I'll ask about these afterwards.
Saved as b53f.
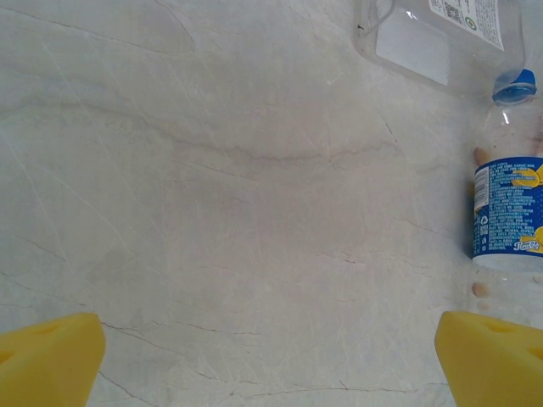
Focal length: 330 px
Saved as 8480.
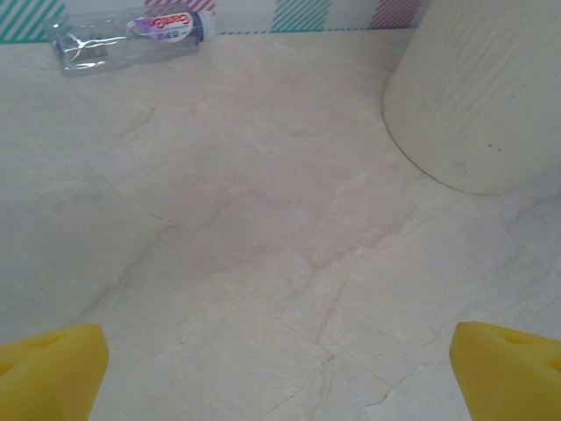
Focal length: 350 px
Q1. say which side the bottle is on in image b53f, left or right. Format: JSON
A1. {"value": "right"}

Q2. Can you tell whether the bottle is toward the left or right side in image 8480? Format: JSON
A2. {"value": "left"}

